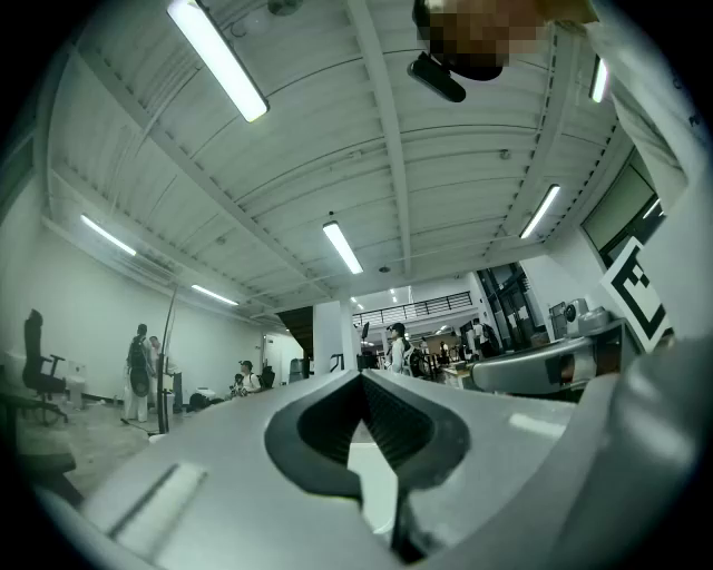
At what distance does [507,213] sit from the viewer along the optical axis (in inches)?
84.85

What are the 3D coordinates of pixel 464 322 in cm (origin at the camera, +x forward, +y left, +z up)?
(603.9, -423.5, -151.5)

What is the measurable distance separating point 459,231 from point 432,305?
13.772ft

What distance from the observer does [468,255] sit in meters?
3.272

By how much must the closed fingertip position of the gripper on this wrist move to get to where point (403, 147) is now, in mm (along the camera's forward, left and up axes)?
(1241, -435, 1407)

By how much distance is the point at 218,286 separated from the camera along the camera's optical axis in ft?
10.289

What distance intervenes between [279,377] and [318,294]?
10.529 ft

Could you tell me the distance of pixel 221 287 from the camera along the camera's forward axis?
10.461ft

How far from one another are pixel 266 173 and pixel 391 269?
9.229 ft

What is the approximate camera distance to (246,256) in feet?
8.449

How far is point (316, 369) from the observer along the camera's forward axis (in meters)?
3.571

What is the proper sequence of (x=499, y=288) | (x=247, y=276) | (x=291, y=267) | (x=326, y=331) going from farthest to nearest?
(x=499, y=288) > (x=326, y=331) > (x=247, y=276) > (x=291, y=267)

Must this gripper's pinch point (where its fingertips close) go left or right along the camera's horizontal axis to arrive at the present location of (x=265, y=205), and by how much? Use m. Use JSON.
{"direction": "left", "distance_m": 1.134}

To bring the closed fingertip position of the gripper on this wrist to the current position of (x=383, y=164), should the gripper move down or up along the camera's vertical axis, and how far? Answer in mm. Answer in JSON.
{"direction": "up", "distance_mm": 1304}

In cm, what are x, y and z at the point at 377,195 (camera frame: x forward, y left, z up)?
(186.3, -22.0, 107.2)

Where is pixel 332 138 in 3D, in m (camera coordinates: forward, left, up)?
(1.229, 0.237, 1.329)

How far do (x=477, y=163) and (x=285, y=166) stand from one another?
2121mm

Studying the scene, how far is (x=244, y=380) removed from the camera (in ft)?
8.676

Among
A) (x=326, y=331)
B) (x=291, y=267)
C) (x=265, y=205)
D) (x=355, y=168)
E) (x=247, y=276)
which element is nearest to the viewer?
(x=355, y=168)

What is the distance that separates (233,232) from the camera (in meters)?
2.044

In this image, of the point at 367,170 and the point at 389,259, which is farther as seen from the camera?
the point at 389,259

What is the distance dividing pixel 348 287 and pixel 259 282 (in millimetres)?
2034

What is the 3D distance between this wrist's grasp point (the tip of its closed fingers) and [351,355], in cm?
349.5

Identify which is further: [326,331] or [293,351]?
[293,351]

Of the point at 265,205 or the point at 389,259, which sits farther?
the point at 389,259

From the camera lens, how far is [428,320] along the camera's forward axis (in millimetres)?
6010

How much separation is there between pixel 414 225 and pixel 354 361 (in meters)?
2.807
